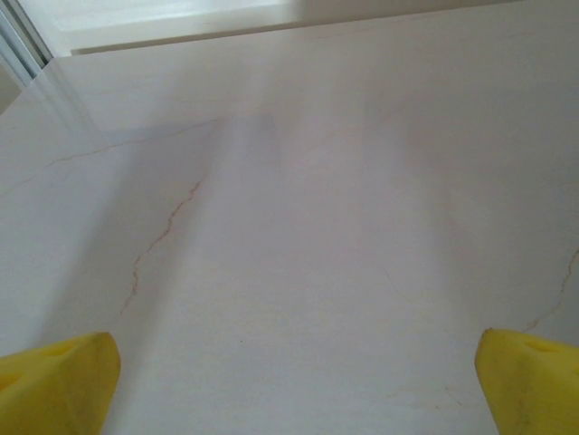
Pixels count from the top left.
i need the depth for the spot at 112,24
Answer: Estimated at 0.408 m.
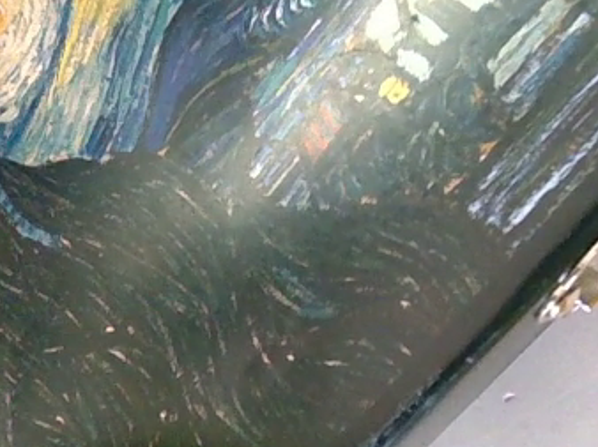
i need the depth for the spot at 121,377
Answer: Estimated at 0.097 m.
